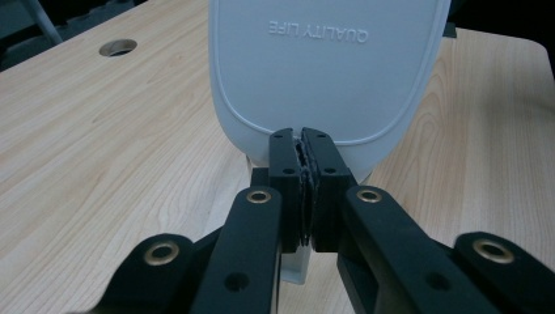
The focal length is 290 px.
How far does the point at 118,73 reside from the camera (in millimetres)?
347

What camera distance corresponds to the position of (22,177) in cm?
24.0

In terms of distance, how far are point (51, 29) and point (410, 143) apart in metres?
1.82

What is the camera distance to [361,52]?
0.10m

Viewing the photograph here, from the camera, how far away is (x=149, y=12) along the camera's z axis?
1.541 ft

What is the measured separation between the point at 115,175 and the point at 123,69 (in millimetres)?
177

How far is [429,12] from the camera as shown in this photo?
0.299ft

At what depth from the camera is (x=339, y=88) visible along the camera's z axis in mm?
107

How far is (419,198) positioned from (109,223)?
9.29 inches

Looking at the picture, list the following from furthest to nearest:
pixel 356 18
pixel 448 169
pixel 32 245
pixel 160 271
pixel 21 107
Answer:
1. pixel 21 107
2. pixel 448 169
3. pixel 32 245
4. pixel 356 18
5. pixel 160 271

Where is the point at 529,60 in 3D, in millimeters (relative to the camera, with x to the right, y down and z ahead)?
(317, -122, 355)

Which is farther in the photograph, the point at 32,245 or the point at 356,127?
the point at 32,245

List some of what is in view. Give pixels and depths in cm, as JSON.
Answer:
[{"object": "lid", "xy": [327, 72], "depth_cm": 10.5}]

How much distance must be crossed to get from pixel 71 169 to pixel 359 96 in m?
0.25

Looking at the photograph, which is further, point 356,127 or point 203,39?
point 203,39

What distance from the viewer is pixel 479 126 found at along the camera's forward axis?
0.28 metres

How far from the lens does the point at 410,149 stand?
0.834ft

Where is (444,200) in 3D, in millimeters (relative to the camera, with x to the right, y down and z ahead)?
(128, 34, 218)
